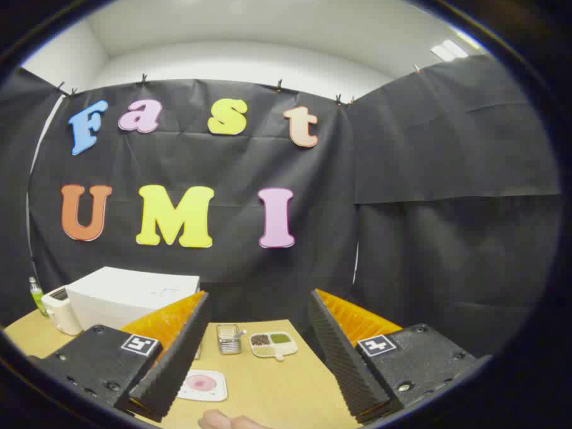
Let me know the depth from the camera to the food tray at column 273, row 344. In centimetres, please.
I'd say 56.7 centimetres.
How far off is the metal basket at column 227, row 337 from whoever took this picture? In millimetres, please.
Estimated at 515 millimetres.
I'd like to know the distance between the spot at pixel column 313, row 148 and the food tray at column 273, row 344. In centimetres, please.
Around 100.4 centimetres.
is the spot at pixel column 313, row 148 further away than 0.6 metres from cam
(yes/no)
Yes.
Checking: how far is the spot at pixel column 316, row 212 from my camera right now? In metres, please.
Its depth is about 0.988 metres.
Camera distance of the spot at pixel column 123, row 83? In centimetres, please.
The camera is 62.3 centimetres from the spot at pixel column 123, row 83.
